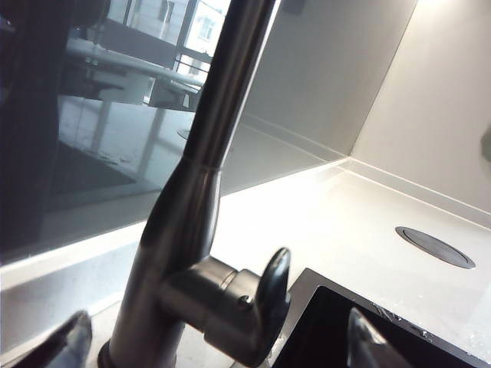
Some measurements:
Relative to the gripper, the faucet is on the left.
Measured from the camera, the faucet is 19 centimetres away.
